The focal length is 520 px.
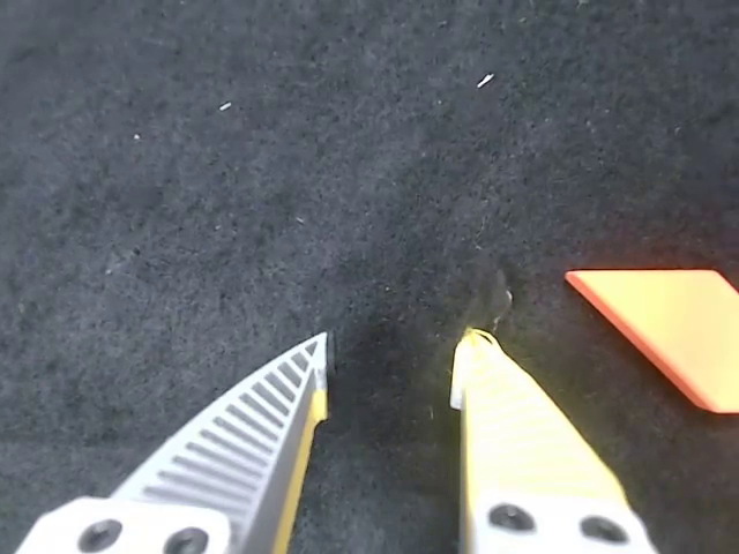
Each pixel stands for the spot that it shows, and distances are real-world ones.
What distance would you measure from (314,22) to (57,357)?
108 millimetres

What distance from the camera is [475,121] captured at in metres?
0.133

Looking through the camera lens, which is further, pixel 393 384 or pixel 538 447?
pixel 393 384

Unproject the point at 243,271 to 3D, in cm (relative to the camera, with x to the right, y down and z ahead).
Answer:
(-2.9, 0.0, 13.5)

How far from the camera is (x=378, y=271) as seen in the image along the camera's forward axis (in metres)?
0.134

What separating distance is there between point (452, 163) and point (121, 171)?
0.084 m

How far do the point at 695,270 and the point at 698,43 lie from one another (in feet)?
0.188

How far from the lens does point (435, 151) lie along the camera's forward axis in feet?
0.438

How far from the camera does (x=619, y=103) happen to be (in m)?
0.133

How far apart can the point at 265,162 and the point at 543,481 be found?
96 mm

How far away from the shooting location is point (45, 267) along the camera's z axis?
136 mm

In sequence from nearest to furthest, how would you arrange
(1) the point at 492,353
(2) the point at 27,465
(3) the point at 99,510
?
(3) the point at 99,510, (1) the point at 492,353, (2) the point at 27,465

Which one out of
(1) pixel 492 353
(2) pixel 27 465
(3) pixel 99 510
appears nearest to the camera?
(3) pixel 99 510

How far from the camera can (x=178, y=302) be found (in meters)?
0.136

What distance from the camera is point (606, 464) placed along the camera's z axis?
135mm

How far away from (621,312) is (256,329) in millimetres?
91

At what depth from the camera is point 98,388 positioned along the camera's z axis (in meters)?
0.137

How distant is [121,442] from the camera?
13.7 centimetres

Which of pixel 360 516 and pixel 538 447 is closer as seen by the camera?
pixel 538 447

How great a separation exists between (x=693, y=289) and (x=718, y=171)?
31 mm

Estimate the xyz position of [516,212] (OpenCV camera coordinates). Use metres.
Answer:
(0.041, -0.015, 0.134)

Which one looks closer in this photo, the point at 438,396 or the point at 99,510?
the point at 99,510

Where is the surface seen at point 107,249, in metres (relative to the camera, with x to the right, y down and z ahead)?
(-0.064, -0.005, 0.136)
